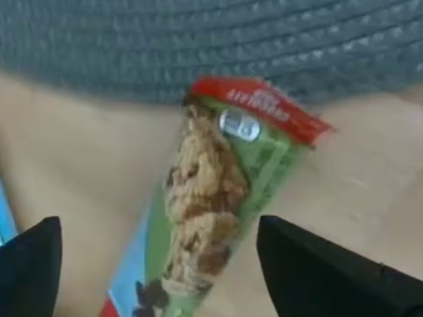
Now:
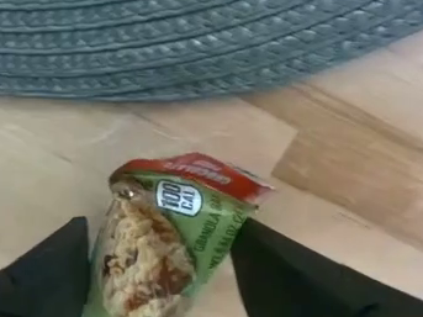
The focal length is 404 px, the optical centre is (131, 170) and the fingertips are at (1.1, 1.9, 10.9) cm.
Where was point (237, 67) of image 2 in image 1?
[390, 65]
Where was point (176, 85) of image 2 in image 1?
[329, 86]
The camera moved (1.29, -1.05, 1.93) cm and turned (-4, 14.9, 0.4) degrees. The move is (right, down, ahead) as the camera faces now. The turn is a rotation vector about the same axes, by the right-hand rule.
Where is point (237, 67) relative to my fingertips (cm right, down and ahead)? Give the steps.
Same point in image 1: (390, 65)
Lens distortion: small, but there's too little parallax to triangulate reliably
Depth by eye: about 9.4 cm
Right of the camera = (x - centre x) * depth / focal length = (237 - 131) * 9.4 / 404 = 2.5 cm
Down from the camera = (y - centre y) * depth / focal length = (67 - 170) * 9.4 / 404 = -2.4 cm
Offset = (right, down, depth) - fingertips = (2.5, -2.4, 9.4) - (1.1, 1.9, 10.9) = (1.4, -4.3, -1.5) cm
Between the fingers? no
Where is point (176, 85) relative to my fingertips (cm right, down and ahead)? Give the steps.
Same point in image 1: (329, 86)
Lens distortion: small
Corrected for the turn = (329, 86) rotated by (4, -14.9, -0.4) degrees = (212, 64)
Disparity in x = 212 - 176 = 36 px
Pixels from centre = 212 - 131 = 81 px
Depth = (focal length * move right - pixels from centre * move ahead) / disparity = (404 * 1.29 - 81 * 1.93) / 36 = (521.16 - 156.33) / 36 = 364.83 / 36 = 10.1 cm
Right of the camera = (x - centre x) * depth / focal length = (176 - 131) * 10.1 / 404 = 1.1 cm
Down from the camera = (y - centre y) * depth / focal length = (85 - 170) * 10.1 / 404 = -2.1 cm
Offset = (right, down, depth) - fingertips = (1.1, -2.1, 10.1) - (1.1, 1.9, 10.9) = (0.0, -4.0, -0.8) cm
Between the fingers? no
